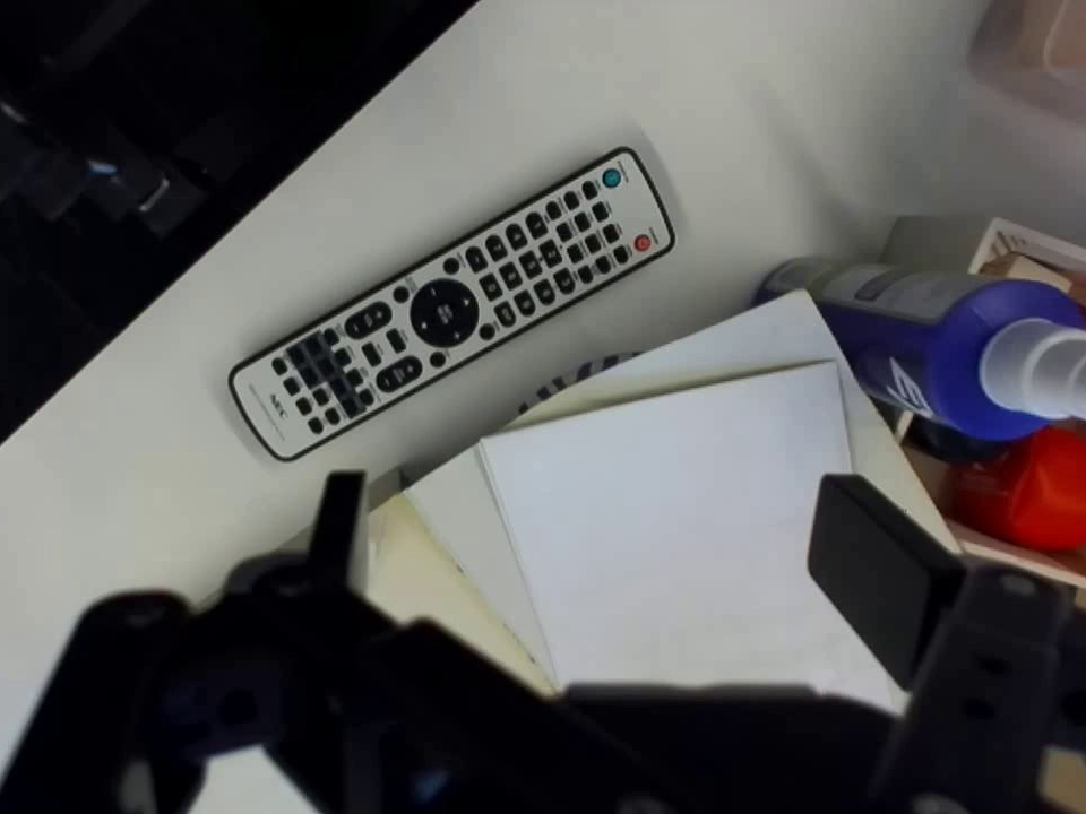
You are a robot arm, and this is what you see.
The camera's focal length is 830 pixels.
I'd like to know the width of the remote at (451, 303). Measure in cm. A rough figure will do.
5

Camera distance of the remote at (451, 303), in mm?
376

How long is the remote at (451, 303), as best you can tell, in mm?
211

